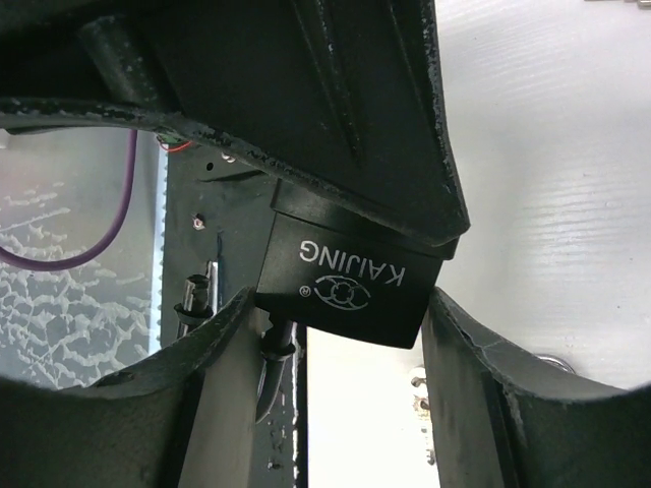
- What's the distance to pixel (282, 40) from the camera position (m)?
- About 0.090 m
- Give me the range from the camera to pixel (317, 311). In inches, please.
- About 5.1 in
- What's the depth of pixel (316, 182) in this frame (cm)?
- About 10.1 cm
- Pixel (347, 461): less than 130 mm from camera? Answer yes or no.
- No
